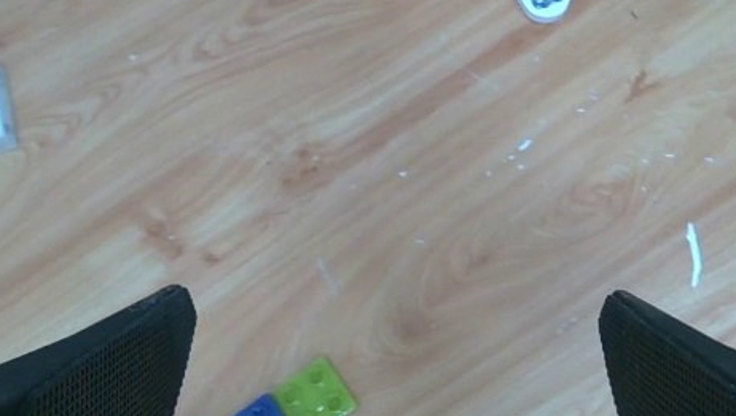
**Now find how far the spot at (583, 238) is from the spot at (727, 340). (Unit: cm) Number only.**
8.8

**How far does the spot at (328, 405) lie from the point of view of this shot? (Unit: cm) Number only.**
34.4

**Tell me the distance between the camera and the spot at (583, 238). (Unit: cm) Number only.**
36.5

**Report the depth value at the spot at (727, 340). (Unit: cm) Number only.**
34.1

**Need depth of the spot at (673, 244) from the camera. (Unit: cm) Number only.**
35.9

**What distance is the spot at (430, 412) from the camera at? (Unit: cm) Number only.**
34.8

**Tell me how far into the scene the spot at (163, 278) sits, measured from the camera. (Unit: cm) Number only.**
38.5

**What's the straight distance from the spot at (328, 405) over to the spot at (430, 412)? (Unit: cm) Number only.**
5.2

